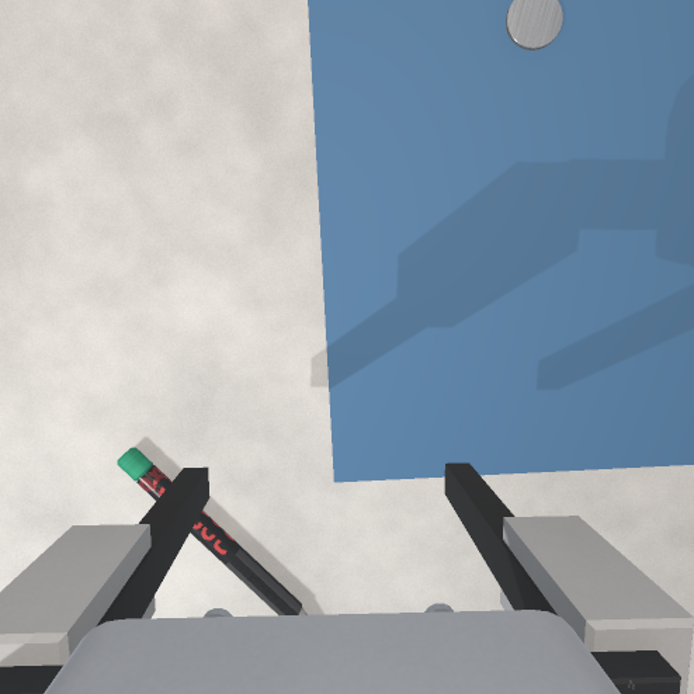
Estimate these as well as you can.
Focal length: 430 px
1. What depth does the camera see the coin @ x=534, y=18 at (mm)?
The estimated depth of the coin @ x=534, y=18 from the camera is 191 millimetres.
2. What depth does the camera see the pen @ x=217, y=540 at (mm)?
The estimated depth of the pen @ x=217, y=540 from the camera is 199 millimetres.
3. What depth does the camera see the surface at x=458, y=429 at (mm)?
The estimated depth of the surface at x=458, y=429 from the camera is 207 millimetres.
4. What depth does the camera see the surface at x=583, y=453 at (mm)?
The estimated depth of the surface at x=583, y=453 from the camera is 210 millimetres.
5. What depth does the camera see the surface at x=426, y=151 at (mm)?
The estimated depth of the surface at x=426, y=151 from the camera is 196 millimetres.
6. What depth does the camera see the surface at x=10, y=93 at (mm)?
The estimated depth of the surface at x=10, y=93 from the camera is 189 millimetres.
